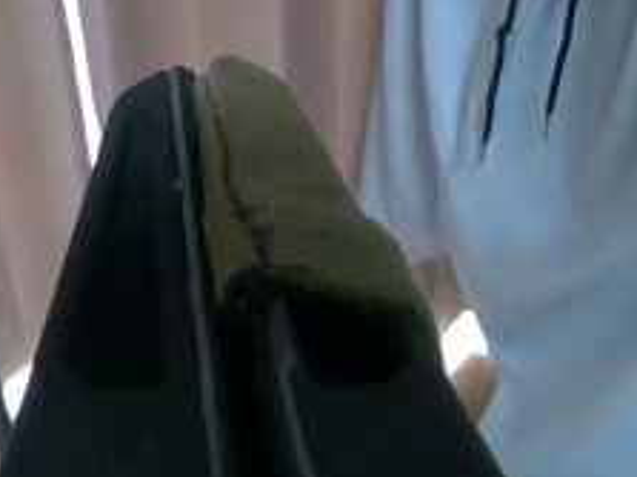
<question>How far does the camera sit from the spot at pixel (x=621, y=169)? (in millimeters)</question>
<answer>About 627mm.</answer>
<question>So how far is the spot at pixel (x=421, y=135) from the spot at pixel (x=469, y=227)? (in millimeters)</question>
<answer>About 170mm.</answer>
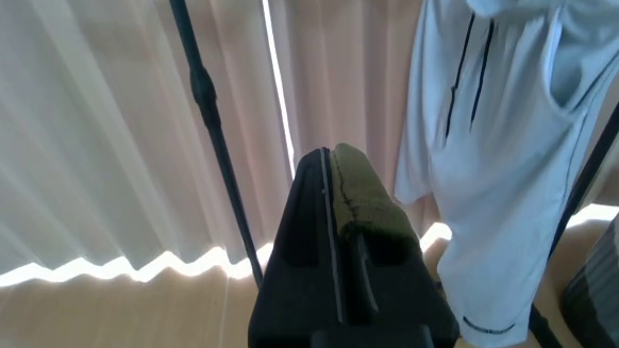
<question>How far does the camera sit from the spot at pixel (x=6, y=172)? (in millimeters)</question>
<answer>About 915mm.</answer>
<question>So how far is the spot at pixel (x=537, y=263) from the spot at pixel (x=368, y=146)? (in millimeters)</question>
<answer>About 472mm.</answer>
